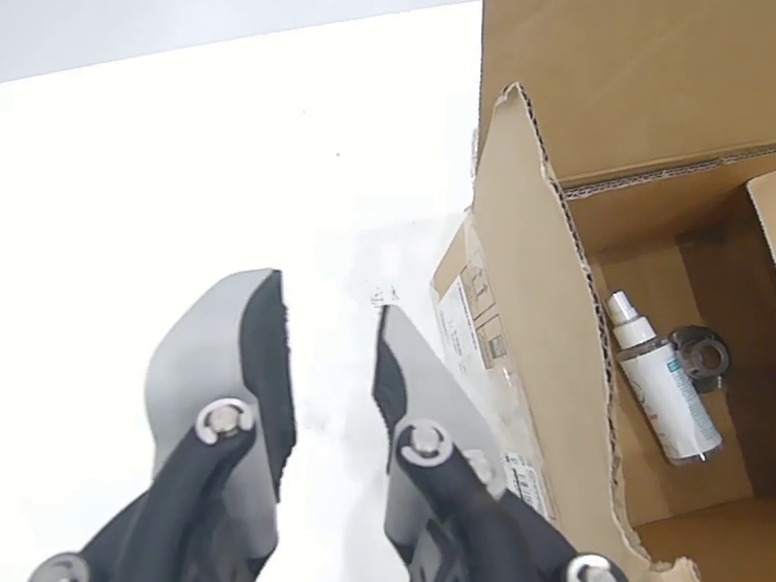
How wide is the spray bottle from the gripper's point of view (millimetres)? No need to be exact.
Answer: 39
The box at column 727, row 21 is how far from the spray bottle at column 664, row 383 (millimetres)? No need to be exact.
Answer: 250
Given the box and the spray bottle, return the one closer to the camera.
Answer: box
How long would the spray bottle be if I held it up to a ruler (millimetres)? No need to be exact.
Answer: 139
